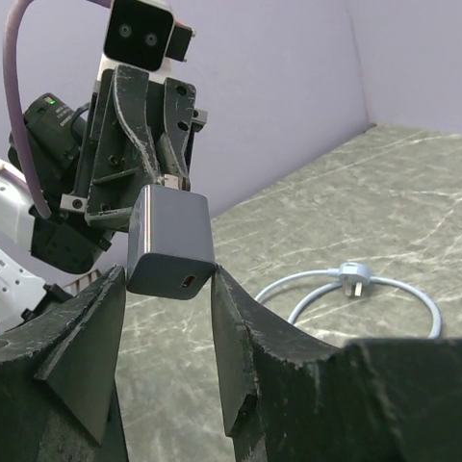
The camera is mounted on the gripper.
Name the horizontal side of the gripper, as seen in the picture, where the plug at pixel (355, 274) is.
Options: right | left
Answer:
right
Camera directions only: what left/right, up/down and forward/back move takes the plug at pixel (355, 274) to the grey charger block at pixel (170, 236)?
Options: 21.5cm to the right, 5.2cm down, 32.0cm back | 21.5cm to the left, 5.2cm down, 32.0cm back | 21.5cm to the left, 5.2cm up, 32.0cm back | 21.5cm to the right, 5.2cm up, 32.0cm back
Answer:
21.5cm to the left, 5.2cm up, 32.0cm back
